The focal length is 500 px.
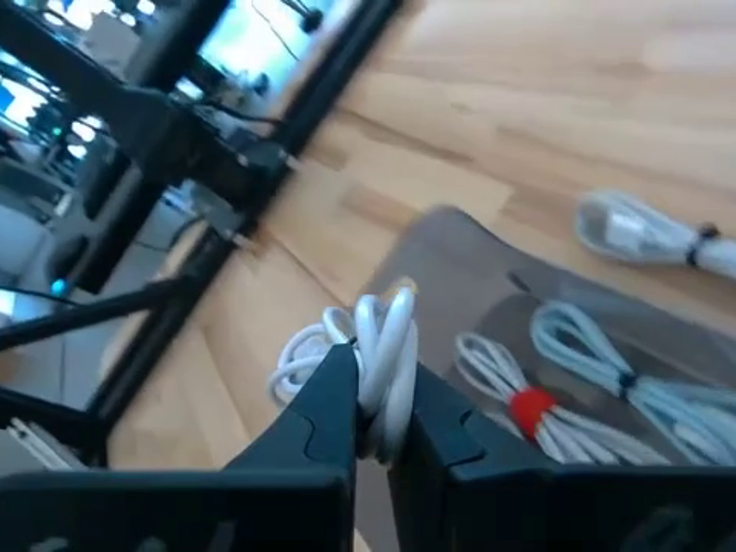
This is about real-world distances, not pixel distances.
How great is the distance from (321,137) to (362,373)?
0.50m

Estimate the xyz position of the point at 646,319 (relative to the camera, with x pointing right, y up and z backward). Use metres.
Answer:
(0.130, -0.021, -0.247)

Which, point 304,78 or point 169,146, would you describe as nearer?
point 169,146

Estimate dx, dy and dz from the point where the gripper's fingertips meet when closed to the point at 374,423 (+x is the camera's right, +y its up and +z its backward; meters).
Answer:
(0.001, -0.006, 0.024)

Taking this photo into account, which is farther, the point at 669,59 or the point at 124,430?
the point at 124,430

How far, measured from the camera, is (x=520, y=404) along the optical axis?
0.25m

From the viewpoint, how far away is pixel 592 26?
1.178ft

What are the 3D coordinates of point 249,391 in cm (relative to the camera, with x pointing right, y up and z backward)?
(-10.6, -10.2, -43.1)

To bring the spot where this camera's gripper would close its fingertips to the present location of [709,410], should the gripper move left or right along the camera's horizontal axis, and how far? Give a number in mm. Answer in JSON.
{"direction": "right", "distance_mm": 130}

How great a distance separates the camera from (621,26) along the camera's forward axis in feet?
1.12

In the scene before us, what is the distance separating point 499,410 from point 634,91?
0.21m

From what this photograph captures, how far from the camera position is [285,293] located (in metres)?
0.46

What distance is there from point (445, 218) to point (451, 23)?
234 mm

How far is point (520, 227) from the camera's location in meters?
0.32

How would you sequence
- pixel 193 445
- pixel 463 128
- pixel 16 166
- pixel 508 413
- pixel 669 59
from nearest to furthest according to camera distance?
pixel 508 413 < pixel 669 59 < pixel 463 128 < pixel 193 445 < pixel 16 166

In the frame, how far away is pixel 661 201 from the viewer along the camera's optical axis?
0.27 meters

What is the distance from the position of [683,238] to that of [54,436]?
24.30 inches

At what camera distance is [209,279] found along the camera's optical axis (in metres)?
0.58

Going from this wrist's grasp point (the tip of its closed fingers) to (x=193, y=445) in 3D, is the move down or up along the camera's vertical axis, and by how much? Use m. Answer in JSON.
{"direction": "down", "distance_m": 0.140}

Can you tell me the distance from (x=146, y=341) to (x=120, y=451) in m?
0.13

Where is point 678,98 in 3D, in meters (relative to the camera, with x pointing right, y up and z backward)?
(0.170, 0.098, -0.290)

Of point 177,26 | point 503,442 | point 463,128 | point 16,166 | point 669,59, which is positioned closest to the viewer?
point 503,442

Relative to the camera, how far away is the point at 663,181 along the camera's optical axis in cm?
27.3

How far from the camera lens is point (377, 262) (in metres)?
0.39

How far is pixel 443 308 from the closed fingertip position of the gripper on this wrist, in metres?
0.23

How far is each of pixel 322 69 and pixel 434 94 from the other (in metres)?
0.21

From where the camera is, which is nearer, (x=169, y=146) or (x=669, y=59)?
(x=669, y=59)
